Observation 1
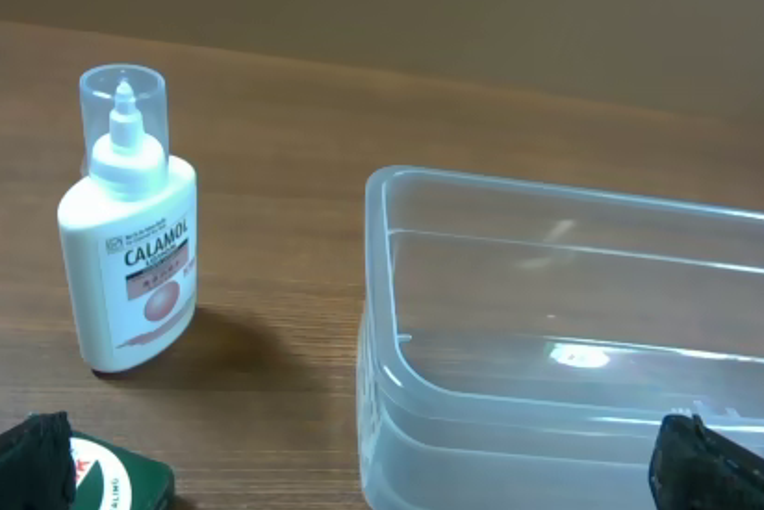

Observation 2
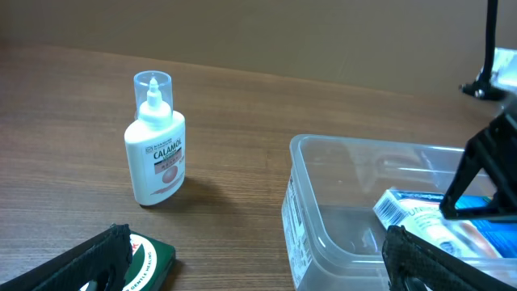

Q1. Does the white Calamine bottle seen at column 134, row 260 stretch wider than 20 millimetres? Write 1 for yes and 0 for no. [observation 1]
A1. 1

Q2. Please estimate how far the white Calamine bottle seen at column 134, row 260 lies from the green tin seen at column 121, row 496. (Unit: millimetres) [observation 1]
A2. 88

